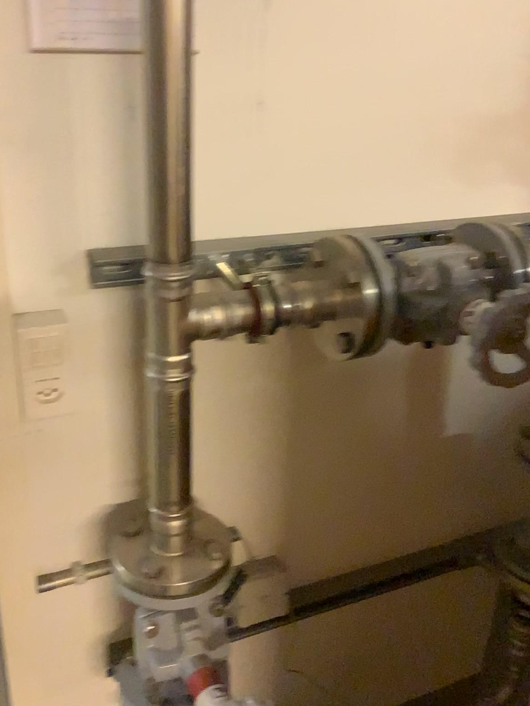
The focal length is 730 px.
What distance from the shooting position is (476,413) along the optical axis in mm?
1455

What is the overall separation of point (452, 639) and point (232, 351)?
40.2 inches

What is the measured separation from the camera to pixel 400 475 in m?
1.42

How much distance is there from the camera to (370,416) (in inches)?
52.2

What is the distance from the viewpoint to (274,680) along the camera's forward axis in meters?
1.48

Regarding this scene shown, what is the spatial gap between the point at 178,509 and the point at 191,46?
22.0 inches

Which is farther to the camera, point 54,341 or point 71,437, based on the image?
point 71,437

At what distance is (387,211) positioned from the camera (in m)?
1.16

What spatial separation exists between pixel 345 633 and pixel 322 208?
0.92 metres

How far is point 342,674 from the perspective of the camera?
62.6 inches

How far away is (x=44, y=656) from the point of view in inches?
46.8

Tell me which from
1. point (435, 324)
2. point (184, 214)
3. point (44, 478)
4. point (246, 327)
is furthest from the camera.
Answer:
point (44, 478)

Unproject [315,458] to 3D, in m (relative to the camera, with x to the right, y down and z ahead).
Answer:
(0.09, 0.19, 1.31)

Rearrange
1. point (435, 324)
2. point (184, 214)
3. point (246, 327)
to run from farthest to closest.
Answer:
point (435, 324) > point (246, 327) > point (184, 214)

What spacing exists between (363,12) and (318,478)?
77 cm

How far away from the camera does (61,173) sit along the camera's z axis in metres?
0.92

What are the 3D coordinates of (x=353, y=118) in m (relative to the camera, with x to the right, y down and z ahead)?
(0.13, -0.35, 1.07)

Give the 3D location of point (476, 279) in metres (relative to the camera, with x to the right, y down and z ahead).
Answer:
(0.27, -0.09, 0.95)

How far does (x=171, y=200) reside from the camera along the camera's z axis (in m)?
0.78

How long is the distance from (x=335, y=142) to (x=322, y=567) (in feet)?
2.63

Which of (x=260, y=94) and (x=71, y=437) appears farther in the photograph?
(x=71, y=437)

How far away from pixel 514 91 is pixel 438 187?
0.19 meters

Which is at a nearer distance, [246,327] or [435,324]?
[246,327]
